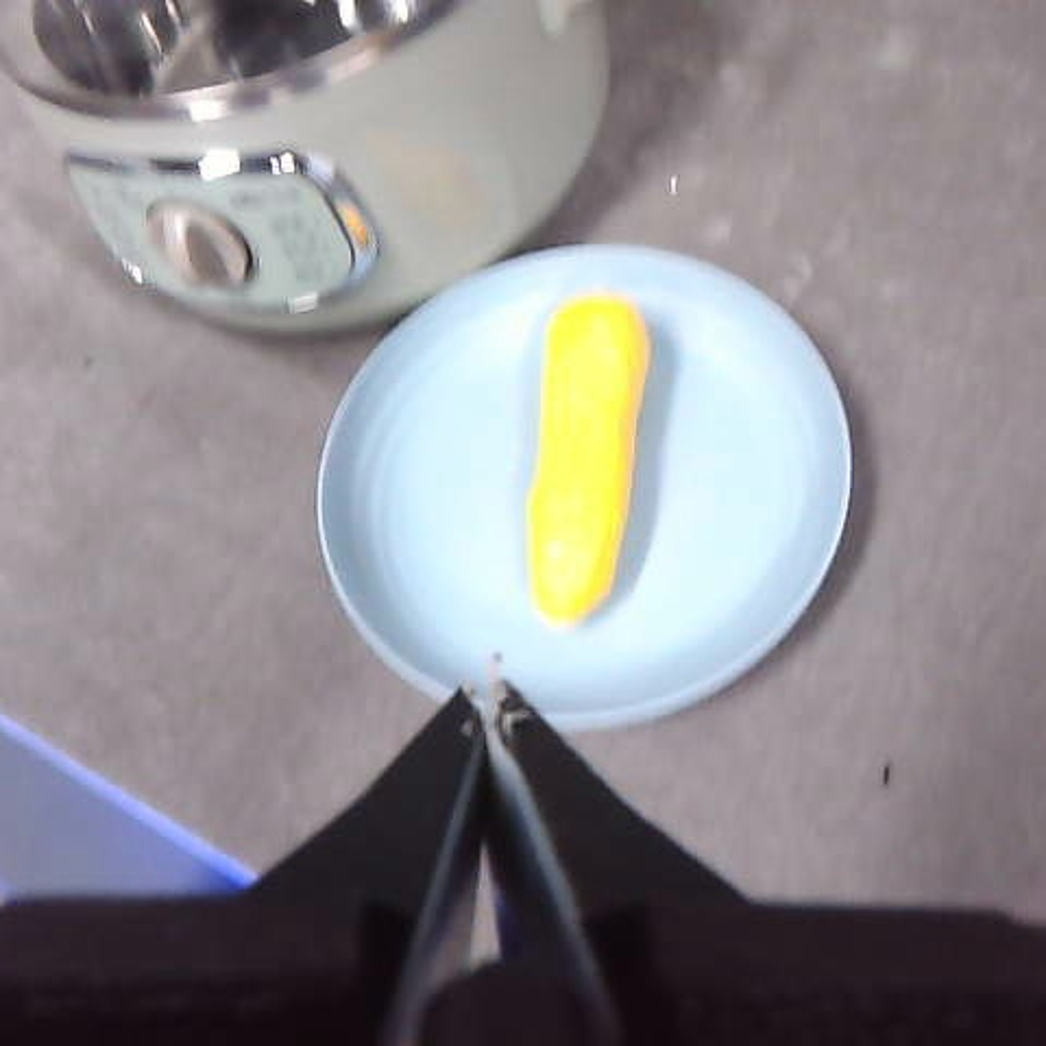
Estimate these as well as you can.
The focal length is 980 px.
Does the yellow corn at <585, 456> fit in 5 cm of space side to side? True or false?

True

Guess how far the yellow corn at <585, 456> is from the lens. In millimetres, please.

358 mm.

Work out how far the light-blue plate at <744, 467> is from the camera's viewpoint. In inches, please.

14.9 in from the camera.

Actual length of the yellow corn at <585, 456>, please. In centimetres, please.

Probably 13.1 cm.

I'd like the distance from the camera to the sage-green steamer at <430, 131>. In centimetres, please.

35.6 cm.

